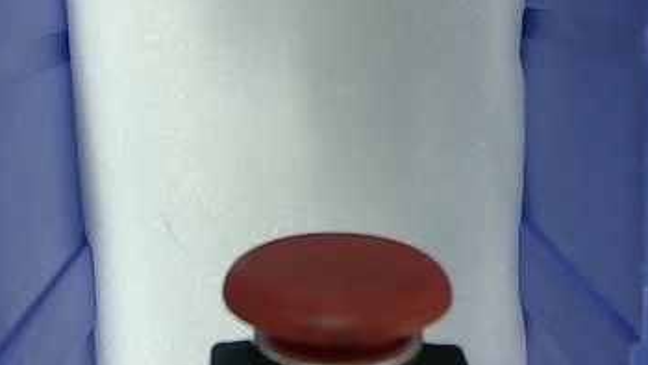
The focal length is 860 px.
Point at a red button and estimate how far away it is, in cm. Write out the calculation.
Position in the image: (341, 297)
Edges: (224, 297), (450, 297)
Apparent size = 450 - 224 = 226 px
Real size ≈ 3.9 cm
Depth = focal length · real size / apparent size = 860 · 3.9 / 226 = 14.8 cm
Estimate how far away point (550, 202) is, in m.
0.30
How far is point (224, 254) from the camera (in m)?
0.34
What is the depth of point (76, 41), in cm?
32.6
